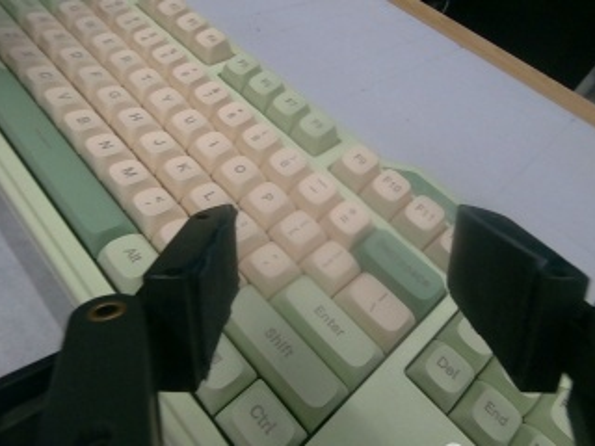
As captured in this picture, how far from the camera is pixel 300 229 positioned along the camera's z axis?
160 mm

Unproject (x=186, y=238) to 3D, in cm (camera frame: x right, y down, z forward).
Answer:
(-2.3, 0.3, 8.4)

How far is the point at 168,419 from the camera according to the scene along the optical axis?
0.120 metres

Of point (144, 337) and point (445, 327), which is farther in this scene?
point (445, 327)

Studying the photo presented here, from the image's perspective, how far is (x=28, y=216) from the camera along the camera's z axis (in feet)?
0.511

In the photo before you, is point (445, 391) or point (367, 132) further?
point (367, 132)

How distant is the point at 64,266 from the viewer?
0.145m

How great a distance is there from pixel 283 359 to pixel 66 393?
0.270 feet

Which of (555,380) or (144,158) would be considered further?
(144,158)

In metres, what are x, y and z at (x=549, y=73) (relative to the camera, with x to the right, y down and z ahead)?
(0.925, -0.549, 1.439)

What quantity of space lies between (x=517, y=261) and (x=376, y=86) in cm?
25.0

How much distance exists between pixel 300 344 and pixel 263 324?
14 millimetres

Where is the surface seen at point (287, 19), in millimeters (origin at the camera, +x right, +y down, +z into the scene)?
(-8, -172, 340)

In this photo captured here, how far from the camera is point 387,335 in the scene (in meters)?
0.139

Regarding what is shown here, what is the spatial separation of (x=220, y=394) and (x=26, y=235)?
4.47 inches

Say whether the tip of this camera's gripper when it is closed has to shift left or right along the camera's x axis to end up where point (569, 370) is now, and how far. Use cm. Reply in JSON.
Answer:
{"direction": "right", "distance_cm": 3.6}

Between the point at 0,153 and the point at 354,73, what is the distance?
23.0 cm

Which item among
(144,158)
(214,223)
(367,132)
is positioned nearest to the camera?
(214,223)

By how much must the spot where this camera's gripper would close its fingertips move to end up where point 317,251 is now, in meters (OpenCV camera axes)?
(-0.005, 0.005, 0.043)

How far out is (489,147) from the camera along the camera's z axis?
0.914ft

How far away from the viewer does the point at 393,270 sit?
15.2 cm

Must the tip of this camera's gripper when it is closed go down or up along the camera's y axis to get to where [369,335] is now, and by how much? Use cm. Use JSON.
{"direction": "down", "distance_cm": 3.3}

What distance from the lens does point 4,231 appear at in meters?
0.171

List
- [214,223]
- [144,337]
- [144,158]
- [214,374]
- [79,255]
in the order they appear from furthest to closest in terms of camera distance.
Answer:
[144,158] → [79,255] → [214,374] → [214,223] → [144,337]

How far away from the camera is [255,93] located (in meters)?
0.205

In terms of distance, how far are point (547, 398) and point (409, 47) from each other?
307mm

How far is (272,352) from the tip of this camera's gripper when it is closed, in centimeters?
4.4
